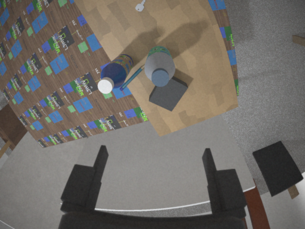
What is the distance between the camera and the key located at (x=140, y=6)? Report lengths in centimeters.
30.5 centimeters.
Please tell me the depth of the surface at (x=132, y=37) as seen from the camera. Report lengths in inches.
Somewhere near 14.1 inches.
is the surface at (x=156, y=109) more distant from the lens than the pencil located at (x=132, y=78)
yes
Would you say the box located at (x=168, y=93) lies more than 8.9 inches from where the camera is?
yes
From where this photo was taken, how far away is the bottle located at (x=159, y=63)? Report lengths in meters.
The camera is 0.249 meters from the bottle located at (x=159, y=63).
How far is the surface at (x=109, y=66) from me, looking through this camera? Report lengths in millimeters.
It's about 286 millimeters away.
